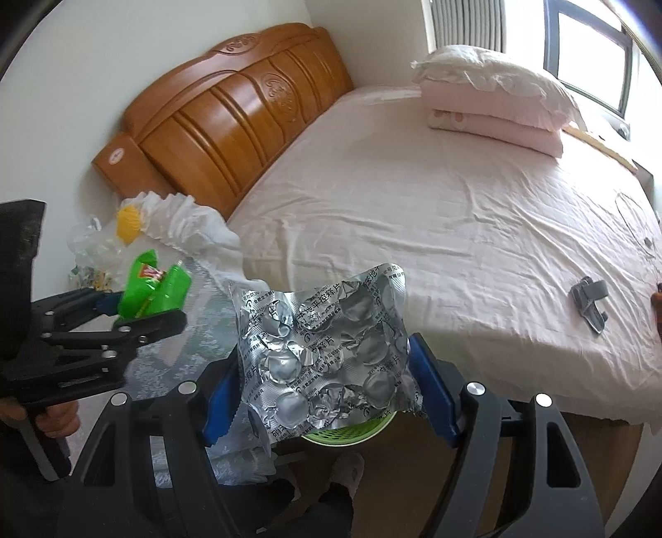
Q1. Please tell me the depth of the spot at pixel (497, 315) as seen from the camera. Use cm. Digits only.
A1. 46.4

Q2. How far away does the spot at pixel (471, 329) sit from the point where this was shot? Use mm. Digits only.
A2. 466

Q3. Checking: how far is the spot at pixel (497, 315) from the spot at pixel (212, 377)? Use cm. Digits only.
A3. 55.9

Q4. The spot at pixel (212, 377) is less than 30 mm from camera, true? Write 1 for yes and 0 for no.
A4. 0

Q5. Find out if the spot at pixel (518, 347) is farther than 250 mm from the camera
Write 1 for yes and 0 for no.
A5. 1

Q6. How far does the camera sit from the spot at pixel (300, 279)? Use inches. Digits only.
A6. 25.6

